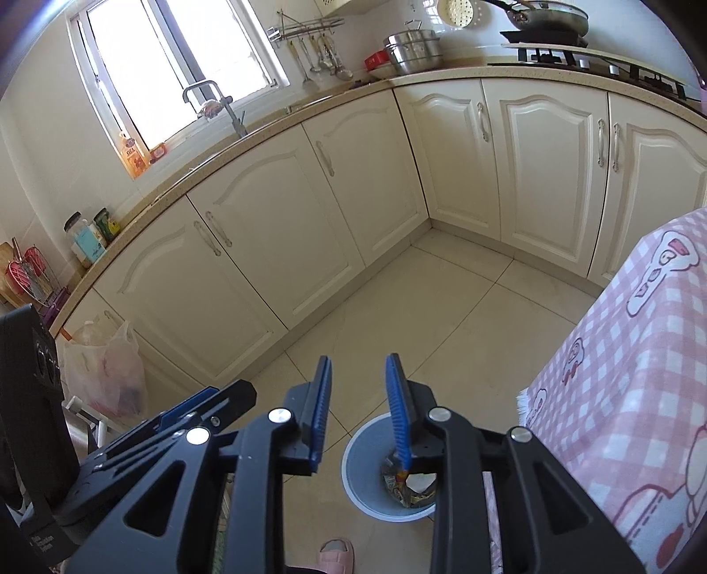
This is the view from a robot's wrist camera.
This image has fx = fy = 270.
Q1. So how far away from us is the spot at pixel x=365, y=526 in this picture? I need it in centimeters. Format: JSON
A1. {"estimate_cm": 56.3}

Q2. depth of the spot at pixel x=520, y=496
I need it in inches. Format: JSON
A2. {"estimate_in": 1.7}

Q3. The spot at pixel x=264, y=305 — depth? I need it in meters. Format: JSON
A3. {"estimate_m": 0.970}

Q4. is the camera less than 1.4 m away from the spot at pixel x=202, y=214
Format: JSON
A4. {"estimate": true}

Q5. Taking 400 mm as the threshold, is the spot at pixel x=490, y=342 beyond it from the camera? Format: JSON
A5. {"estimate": true}

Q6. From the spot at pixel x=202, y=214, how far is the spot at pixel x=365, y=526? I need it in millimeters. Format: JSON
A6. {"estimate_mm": 1021}

